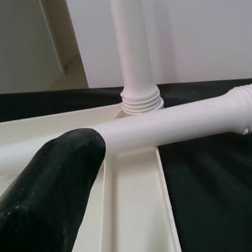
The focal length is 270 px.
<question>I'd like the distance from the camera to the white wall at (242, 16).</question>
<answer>Roughly 43.5 centimeters.</answer>
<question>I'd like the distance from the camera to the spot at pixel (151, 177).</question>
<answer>Roughly 26.7 centimeters.</answer>
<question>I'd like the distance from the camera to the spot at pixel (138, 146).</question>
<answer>Roughly 28.6 centimeters.</answer>
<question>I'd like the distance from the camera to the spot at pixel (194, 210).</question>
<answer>Roughly 24.7 centimeters.</answer>
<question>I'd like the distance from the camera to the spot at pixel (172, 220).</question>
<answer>Roughly 21.2 centimeters.</answer>
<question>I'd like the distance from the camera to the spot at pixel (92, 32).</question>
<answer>Roughly 48.8 centimeters.</answer>
